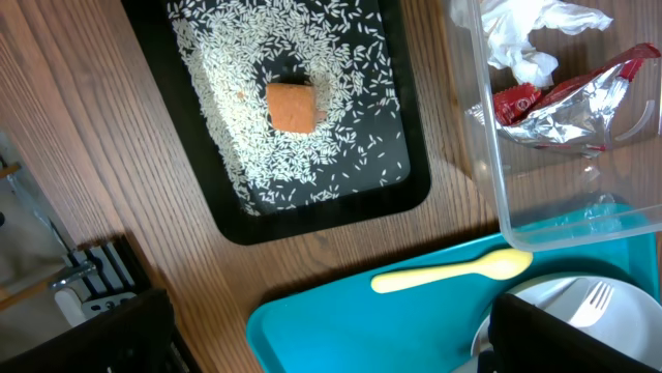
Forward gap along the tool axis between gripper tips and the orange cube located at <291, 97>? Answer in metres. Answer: About 0.197 metres along the axis.
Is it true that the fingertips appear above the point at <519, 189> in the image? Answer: No.
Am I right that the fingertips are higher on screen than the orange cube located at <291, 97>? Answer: No.
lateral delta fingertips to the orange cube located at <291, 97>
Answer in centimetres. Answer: 3.2 centimetres left or so.
